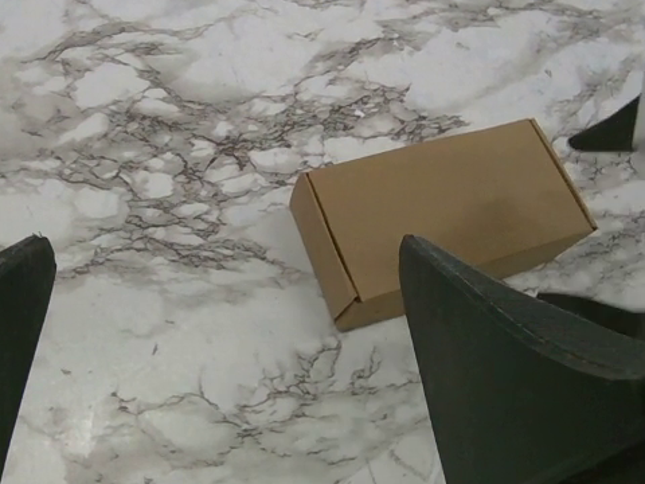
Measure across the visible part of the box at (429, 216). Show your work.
Physical span ≈ 18.3 cm
Endpoints: (311, 259), (562, 169)
Span in the image = √((562 − 311)² + (259 − 169)²) = 267 px
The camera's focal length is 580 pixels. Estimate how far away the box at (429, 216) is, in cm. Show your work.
Distance = focal length × physical span / span in the image = 580 × 18.3 / 267 = 39.8 cm
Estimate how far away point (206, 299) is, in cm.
38.8
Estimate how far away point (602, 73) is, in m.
0.519
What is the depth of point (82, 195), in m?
0.414
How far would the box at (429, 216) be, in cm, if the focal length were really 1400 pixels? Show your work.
Distance = focal length × physical span / span in the image = 1400 × 18.3 / 267 = 96.0 cm
